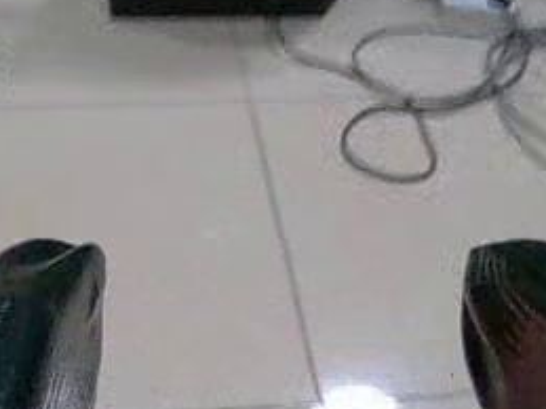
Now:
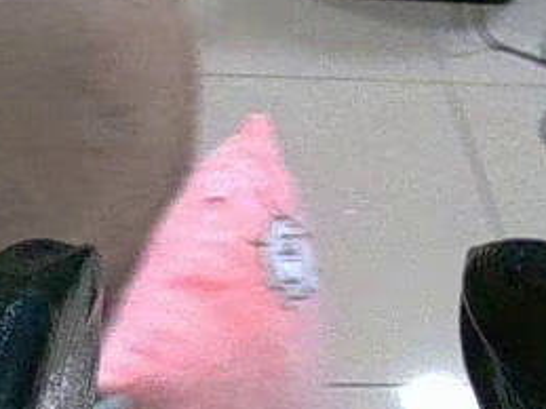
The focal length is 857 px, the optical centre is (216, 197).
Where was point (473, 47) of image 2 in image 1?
[278, 63]
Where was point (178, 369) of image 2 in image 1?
out of view
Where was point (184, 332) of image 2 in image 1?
out of view
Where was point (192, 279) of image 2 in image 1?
out of view
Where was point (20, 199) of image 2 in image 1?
out of view
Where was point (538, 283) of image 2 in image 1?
on the gripper
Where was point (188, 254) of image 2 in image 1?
out of view
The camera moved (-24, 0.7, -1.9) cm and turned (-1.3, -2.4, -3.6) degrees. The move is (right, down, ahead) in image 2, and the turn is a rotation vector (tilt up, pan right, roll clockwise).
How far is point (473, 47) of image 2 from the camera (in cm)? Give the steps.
Same point in image 1: (278, 63)
Lens distortion: small
Without the rotation = (278, 63) rotated by (1.3, 2.4, 3.6) degrees = (323, 48)
Shift in x = 323 − 473 = -150 px
Pixels from centre = 323 − 216 = 107 px
Depth = (focal length × move right − pixels from centre × move ahead) ÷ shift = (857 × (-24) − 107 × (-1.9)) ÷ (-150) = (-20568 − (-203.3)) ÷ (-150) = -20364.7 ÷ (-150) = 135.8 cm
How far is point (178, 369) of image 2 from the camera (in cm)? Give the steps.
Same point in image 1: out of view, so can't triangulate
Depth ≈ 58.3 cm
